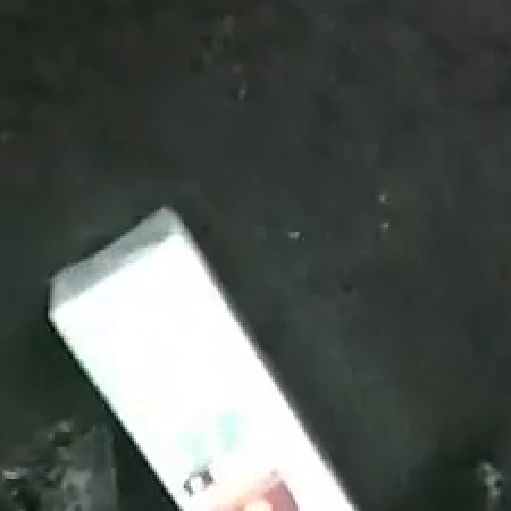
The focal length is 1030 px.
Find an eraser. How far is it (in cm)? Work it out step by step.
Position in the image: (232, 462)
Opposite edges: (173, 504), (303, 424)
Apparent size = √((303 − 173)² + (504 − 424)²) = 153 px
Physical size ≈ 1.8 cm
Depth = focal length × physical size / apparent size = 1030 × 1.8 / 153 = 12.1 cm
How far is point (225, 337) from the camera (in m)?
0.11
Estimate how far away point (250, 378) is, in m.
0.12
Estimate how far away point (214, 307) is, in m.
0.11
